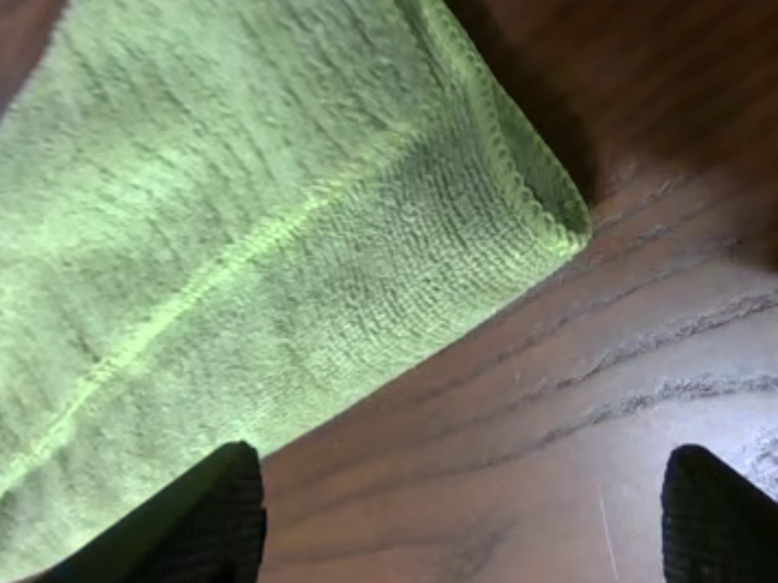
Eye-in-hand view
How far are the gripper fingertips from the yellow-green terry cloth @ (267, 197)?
85 millimeters
